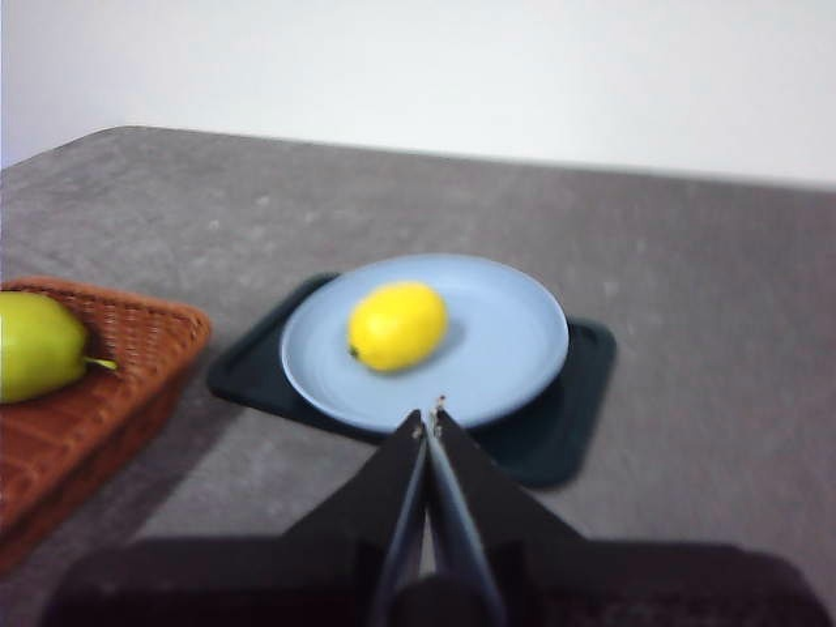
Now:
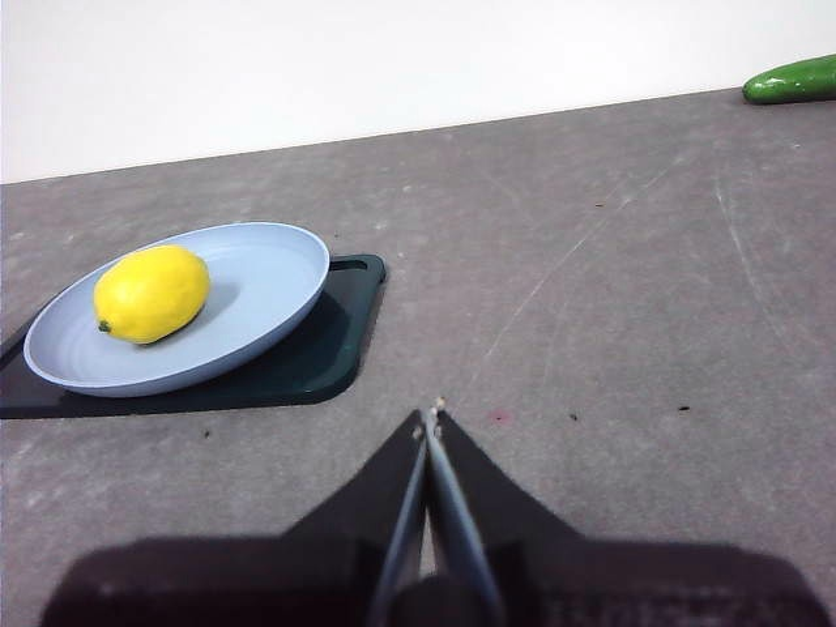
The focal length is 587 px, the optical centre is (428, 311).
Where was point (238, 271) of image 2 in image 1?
[466, 309]
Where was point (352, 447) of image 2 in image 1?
hidden
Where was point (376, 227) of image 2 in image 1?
[606, 289]
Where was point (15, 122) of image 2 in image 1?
[274, 85]
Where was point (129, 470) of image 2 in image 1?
hidden
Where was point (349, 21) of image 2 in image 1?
[618, 48]
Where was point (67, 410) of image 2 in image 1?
[306, 419]
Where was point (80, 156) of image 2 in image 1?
[322, 127]
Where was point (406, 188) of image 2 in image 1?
[641, 246]
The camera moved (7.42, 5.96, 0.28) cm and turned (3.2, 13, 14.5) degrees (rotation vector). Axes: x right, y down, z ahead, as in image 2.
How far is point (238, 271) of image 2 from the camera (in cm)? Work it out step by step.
Same point in image 1: (466, 309)
Lens distortion: small
Without the rotation = (466, 309) rotated by (-3.2, -13, -14.5) degrees = (336, 349)
Parallax in x = 336 − 238 = 98 px
Pixels from centre = 336 − 428 = -92 px
Depth = (focal length × move right − pixels from centre × move ahead) ÷ parallax = (587 × 7.42 − (-92) × 0.28) ÷ 98 = (4355.54 − (-25.76)) ÷ 98 = 4381.3 ÷ 98 = 44.7 cm
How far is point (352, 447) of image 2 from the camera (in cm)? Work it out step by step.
Same point in image 1: hidden, so can't triangulate
Depth ≈ 29.4 cm
